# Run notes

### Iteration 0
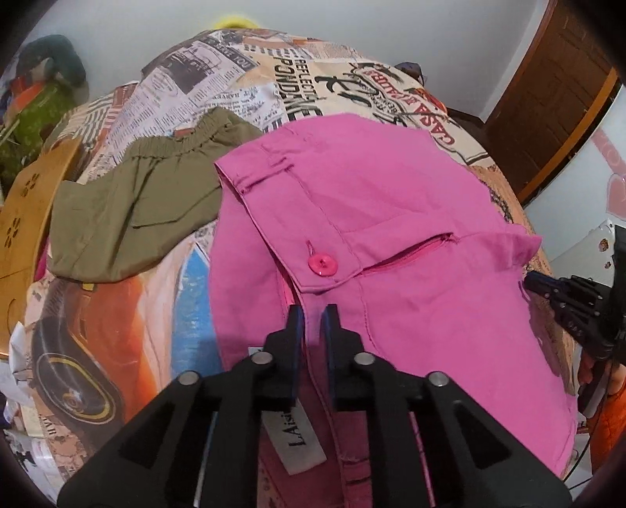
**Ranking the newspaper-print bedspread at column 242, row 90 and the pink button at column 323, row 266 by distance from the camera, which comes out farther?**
Probably the newspaper-print bedspread.


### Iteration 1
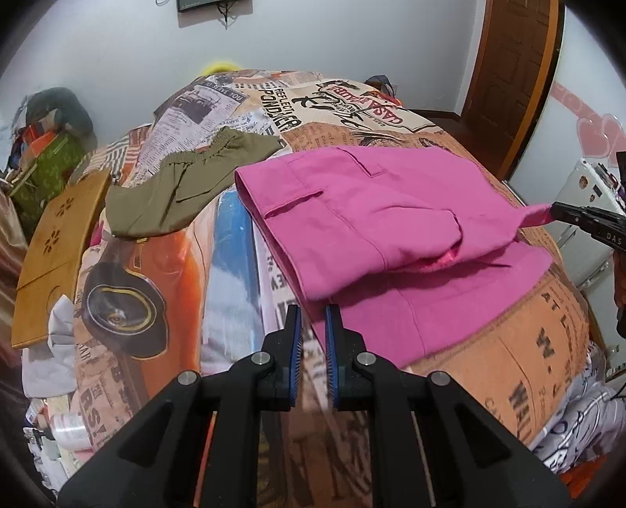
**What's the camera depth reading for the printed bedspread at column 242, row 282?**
Its depth is about 17 centimeters.

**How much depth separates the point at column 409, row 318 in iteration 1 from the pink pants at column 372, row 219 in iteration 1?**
3 centimeters behind.

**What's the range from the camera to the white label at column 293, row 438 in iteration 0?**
Approximately 8 centimeters.

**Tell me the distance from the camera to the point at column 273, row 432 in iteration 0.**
Roughly 8 centimeters.

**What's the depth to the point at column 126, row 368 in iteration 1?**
Somewhere near 17 centimeters.

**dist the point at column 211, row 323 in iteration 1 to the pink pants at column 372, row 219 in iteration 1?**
About 13 centimeters.

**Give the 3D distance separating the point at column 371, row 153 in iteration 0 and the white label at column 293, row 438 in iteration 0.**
Approximately 21 centimeters.

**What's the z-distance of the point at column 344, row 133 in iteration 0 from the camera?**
21 centimeters, roughly.

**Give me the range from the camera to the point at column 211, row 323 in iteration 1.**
About 15 centimeters from the camera.

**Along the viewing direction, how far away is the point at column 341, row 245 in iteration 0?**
Roughly 14 centimeters.

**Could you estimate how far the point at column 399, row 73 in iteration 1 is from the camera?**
138 centimeters, roughly.

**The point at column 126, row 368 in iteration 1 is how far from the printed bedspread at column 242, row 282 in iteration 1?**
It comes to 18 centimeters.

